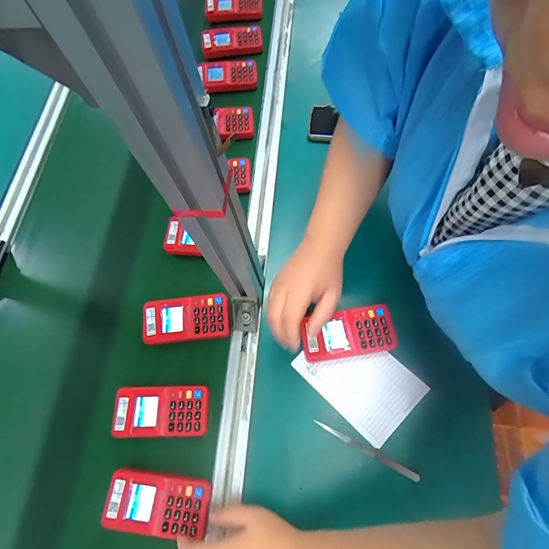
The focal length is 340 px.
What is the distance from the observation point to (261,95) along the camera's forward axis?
2.029 ft

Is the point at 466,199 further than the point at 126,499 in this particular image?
No

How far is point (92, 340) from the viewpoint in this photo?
0.509 metres

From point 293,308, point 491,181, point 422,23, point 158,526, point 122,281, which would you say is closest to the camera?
point 491,181

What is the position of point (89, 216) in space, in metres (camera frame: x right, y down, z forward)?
(-0.340, -0.106, 0.618)

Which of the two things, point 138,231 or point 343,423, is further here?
point 138,231

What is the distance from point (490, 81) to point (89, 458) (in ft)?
1.952

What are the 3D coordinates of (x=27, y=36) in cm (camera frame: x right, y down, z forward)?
(-9.9, -9.5, 13.5)

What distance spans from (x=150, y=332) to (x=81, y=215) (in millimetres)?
289

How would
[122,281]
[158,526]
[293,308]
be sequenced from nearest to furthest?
[293,308]
[158,526]
[122,281]

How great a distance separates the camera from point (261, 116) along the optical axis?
60.3 centimetres

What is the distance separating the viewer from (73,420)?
18.93 inches

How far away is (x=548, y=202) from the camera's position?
7.31 inches

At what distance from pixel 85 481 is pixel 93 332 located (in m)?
0.201

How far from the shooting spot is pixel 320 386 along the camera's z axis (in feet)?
1.467

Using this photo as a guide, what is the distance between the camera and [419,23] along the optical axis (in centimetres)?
22.6

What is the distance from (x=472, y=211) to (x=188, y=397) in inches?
15.39

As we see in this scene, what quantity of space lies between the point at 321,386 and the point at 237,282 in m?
0.179

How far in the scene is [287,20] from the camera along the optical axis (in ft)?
2.198

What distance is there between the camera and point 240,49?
2.137 ft

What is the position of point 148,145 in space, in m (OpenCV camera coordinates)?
(-0.076, -0.078, 0.204)

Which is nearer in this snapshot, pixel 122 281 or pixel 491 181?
pixel 491 181

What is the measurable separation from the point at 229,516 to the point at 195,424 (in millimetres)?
110
